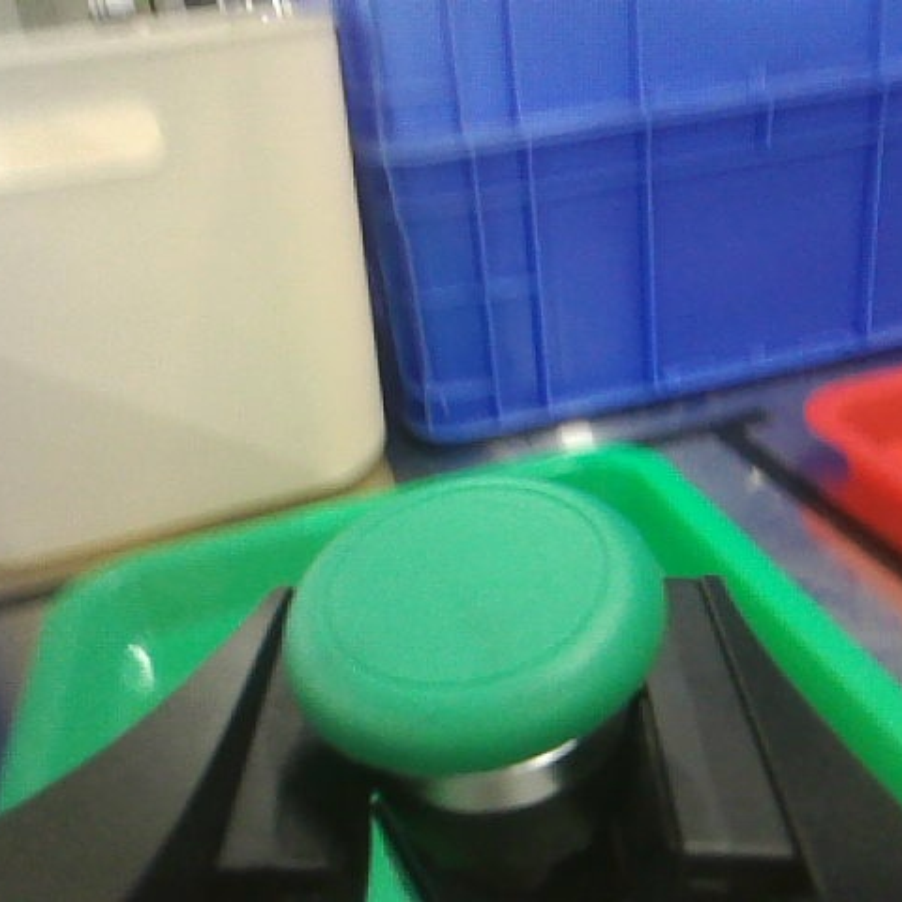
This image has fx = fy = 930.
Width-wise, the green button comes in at 3.6 cm.
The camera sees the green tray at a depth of 37.5 cm.
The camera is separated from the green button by 8.5 cm.
